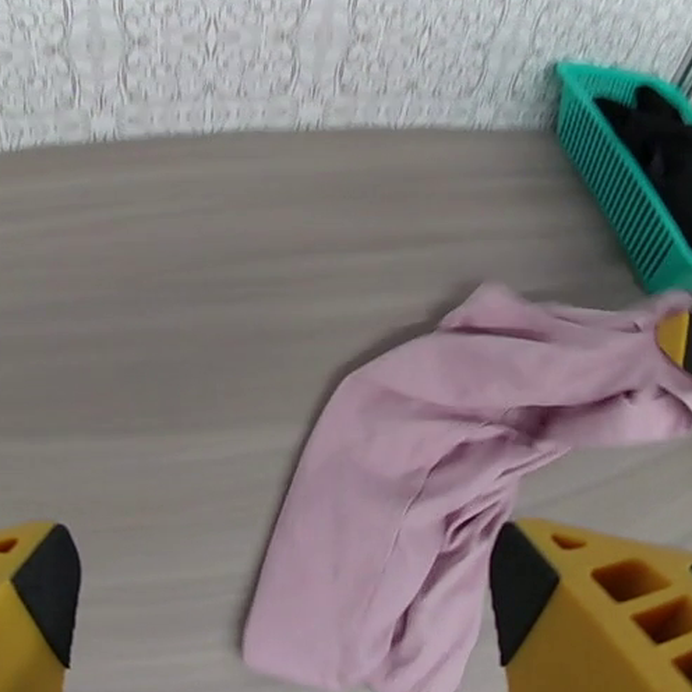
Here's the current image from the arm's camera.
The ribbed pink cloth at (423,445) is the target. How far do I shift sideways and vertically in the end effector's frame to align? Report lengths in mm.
right by 126 millimetres, down by 247 millimetres

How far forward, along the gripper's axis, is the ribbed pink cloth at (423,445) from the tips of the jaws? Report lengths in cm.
28.7 centimetres

